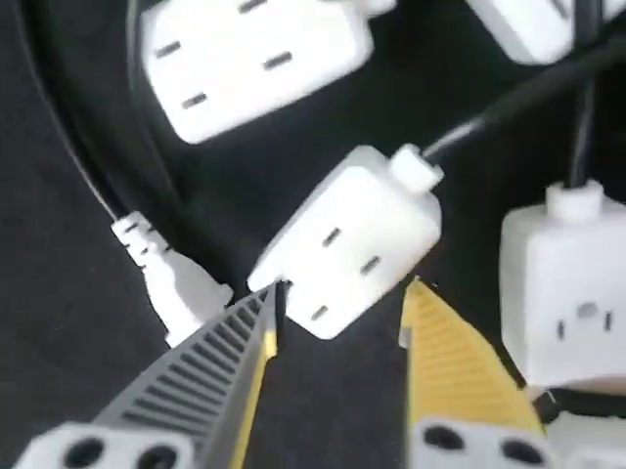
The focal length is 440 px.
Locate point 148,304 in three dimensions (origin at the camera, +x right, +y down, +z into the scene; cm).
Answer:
(-5.1, 2.5, 14.8)

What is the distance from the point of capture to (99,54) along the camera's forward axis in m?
0.12

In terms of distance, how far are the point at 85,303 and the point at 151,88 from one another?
76 millimetres

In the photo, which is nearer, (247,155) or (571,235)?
(571,235)

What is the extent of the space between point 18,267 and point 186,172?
2.68 inches

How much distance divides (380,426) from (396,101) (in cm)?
11.3

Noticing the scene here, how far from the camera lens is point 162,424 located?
0.261 ft

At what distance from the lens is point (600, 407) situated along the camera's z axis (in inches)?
5.99

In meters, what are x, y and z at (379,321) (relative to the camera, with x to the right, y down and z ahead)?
(0.025, 0.030, 0.145)

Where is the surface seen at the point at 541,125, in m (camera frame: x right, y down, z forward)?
(0.063, -0.027, 0.118)

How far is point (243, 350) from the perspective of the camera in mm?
103

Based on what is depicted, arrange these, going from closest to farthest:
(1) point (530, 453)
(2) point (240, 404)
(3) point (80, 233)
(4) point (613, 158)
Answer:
(1) point (530, 453)
(2) point (240, 404)
(4) point (613, 158)
(3) point (80, 233)

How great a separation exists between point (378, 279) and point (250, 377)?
39mm

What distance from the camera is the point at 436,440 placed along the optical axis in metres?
0.08

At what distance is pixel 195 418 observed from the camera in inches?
3.22

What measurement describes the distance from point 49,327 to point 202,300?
64mm

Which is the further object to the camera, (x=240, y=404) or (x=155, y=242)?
(x=155, y=242)

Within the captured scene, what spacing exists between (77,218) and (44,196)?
1.1 cm

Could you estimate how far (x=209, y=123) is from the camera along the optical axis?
0.342ft

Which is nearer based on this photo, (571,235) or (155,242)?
(571,235)

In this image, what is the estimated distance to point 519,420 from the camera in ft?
0.27

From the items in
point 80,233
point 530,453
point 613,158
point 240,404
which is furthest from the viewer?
point 80,233

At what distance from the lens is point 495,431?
0.08 m
